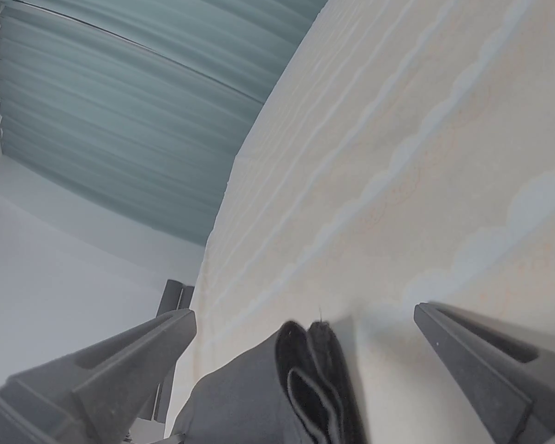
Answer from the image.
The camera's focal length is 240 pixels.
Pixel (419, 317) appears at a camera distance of 8.5 centimeters.
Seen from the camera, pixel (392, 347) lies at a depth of 9.5 centimeters.
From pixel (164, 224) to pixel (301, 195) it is 234.1 centimeters.
